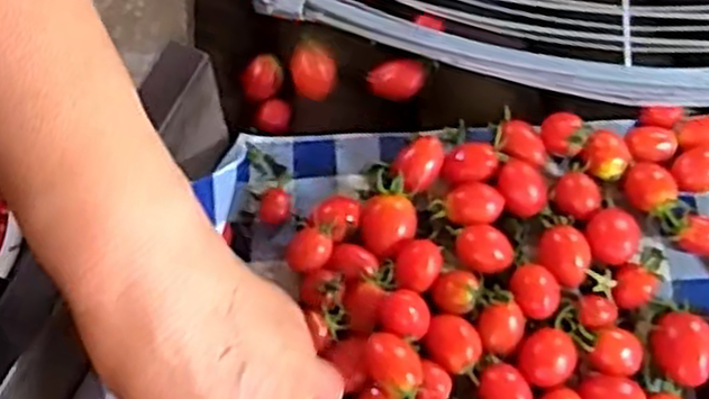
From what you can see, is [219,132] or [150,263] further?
[219,132]

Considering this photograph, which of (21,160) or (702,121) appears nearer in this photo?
(21,160)

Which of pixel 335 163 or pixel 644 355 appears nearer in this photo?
pixel 644 355

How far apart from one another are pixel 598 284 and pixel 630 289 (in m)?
0.017

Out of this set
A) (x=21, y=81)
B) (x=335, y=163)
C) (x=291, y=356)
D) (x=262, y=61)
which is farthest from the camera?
(x=262, y=61)

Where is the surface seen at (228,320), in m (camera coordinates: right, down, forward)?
(-0.047, 0.045, 0.308)

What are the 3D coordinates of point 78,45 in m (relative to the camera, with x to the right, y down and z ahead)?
(-0.095, -0.053, 0.286)

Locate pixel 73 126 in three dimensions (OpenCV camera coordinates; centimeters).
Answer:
(-9.4, -2.4, 27.8)

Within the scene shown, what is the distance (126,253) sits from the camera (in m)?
0.281

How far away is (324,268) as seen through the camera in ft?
1.387

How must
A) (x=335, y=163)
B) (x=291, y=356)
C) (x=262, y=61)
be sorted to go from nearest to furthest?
(x=291, y=356)
(x=335, y=163)
(x=262, y=61)

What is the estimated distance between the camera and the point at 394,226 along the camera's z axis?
440 millimetres

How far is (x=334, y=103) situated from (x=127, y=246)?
11.34 inches

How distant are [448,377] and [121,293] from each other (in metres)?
0.185

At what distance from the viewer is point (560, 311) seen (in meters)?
0.425

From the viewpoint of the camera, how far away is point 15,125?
0.276 meters

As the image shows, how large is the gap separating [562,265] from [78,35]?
26.9cm

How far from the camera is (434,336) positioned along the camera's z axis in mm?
416

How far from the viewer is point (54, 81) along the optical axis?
0.276m

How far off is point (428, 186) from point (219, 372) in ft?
0.621

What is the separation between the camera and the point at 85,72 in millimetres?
283

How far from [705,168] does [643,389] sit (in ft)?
0.429

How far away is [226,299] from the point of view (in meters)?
0.307
